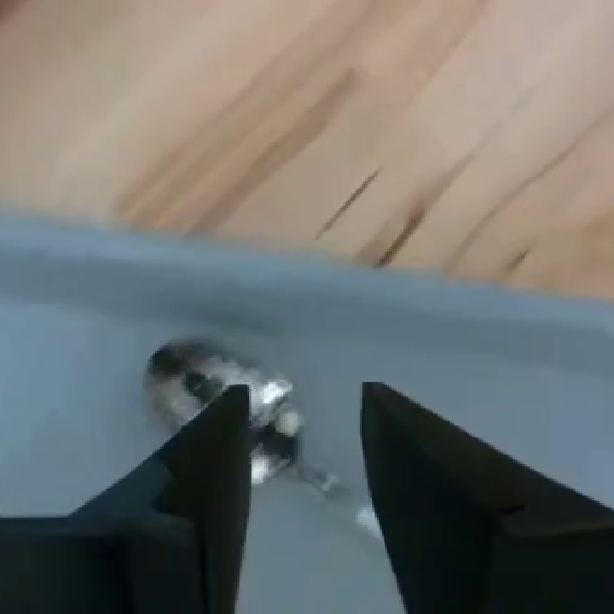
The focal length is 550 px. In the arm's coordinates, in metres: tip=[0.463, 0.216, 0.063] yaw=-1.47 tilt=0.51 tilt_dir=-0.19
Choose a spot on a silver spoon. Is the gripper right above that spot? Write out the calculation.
Silver spoon: at (193, 369)
Going straight down, the gripper lands at: (262, 403)
Offset right in the picture ≈ -0.020 m
Offset up in the picture ≈ 0.009 m
Picture right, in the arm's axes = (cos(yaw), sin(yaw)) = (cos(-1.47), sin(-1.47)) = (0.101, -0.995)
Picture up, in the arm's axes = (-sin(yaw), cos(yaw)) = (0.995, 0.101)
Move = offset right · picture right + offset up · picture up = -0.020 · (0.101, -0.995) + 0.009 · (0.995, 0.101) = (0.007, 0.021) m
Target = tip + move = (0.463, 0.216) + (0.007, 0.021) = (0.470, 0.237) m
Length of the move = √(0.007² + 0.021²) = 0.022 m
Lined up (within 0.02 m)? 0.022 ≥ 0.02, so no
